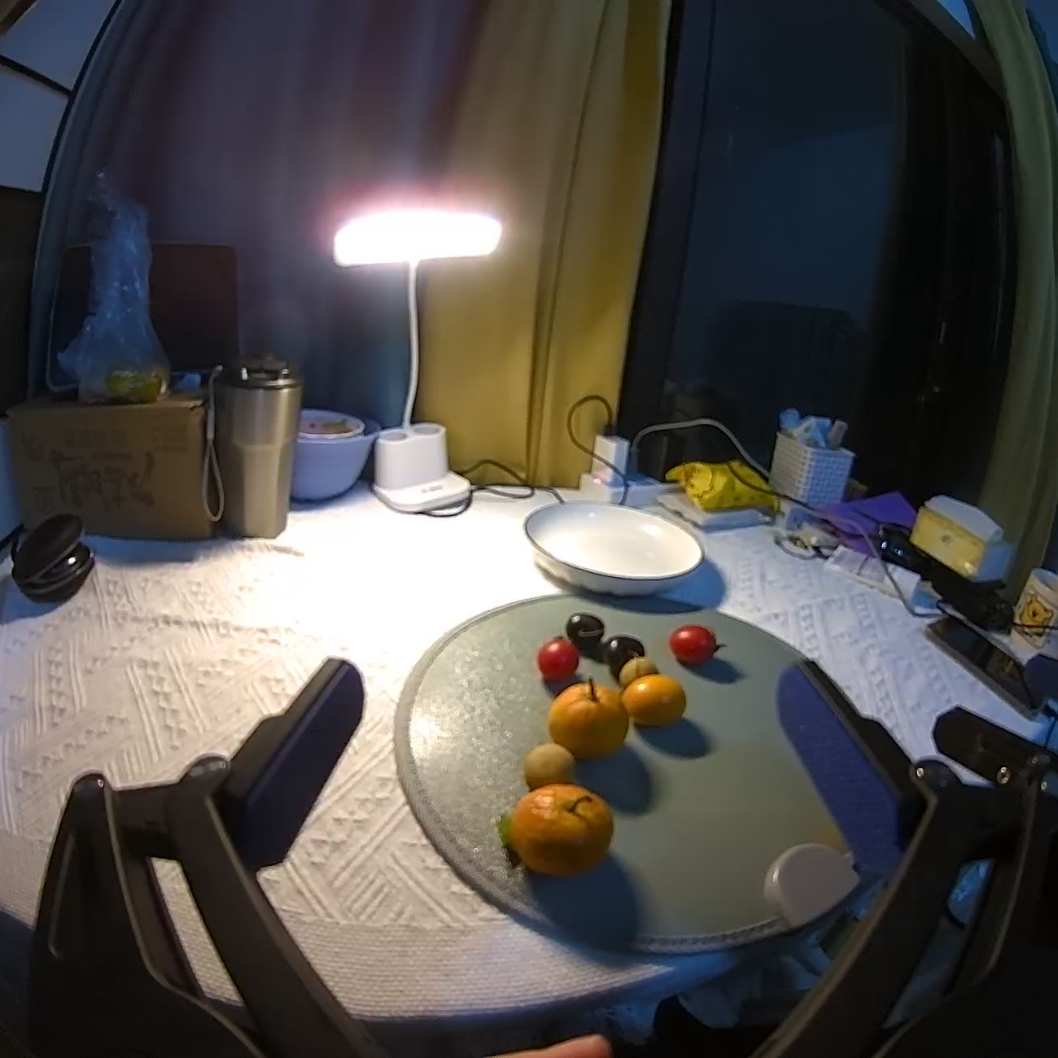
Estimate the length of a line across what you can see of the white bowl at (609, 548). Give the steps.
Real span ≈ 17.2 cm
Edges: (527, 536), (701, 563)
Span in pixels = √((701 - 527)² + (563 - 536)²) = 176 px
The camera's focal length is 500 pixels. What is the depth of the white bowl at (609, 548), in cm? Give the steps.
Distance from the camera = focal length · real span / span in pixels = 500 · 17.2 / 176 = 48.9 cm
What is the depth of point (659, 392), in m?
0.74
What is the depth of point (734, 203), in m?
0.66
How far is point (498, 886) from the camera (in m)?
0.17
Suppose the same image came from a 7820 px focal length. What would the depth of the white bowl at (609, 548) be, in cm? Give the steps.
Distance from the camera = focal length · real span / span in pixels = 7820 · 17.2 / 176 = 764.2 cm
